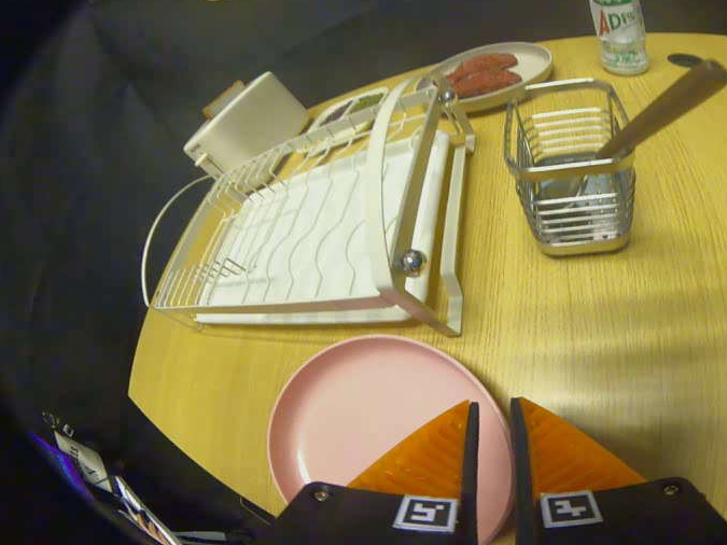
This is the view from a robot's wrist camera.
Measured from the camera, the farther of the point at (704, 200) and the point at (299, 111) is the point at (299, 111).
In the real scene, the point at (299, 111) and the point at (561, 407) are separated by 728 millimetres, point to point.
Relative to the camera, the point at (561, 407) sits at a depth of 167 millimetres.
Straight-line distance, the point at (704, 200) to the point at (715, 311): 106 millimetres.
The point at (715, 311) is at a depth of 128 millimetres.
